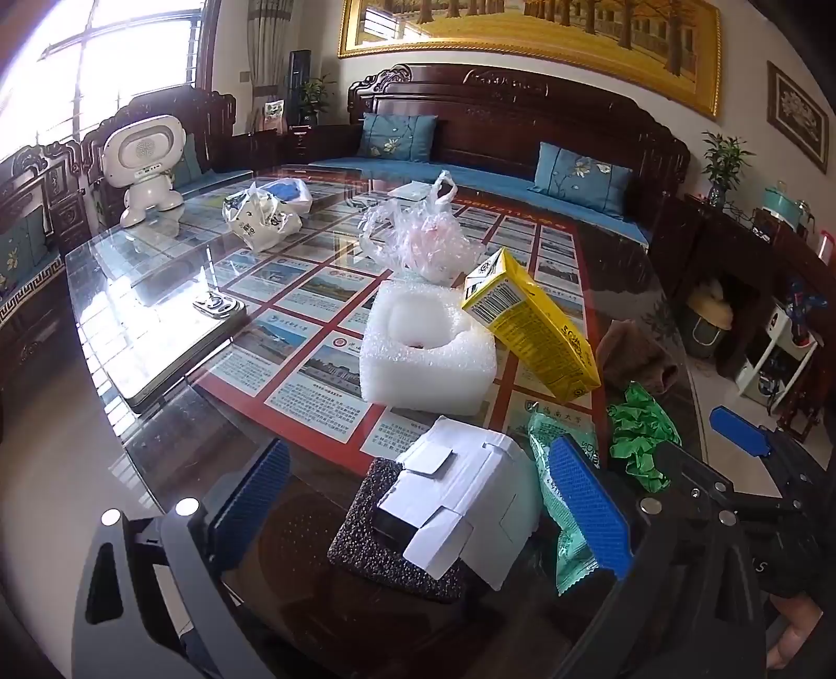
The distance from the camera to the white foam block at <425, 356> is 19cm.
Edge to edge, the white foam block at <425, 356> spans 8cm.
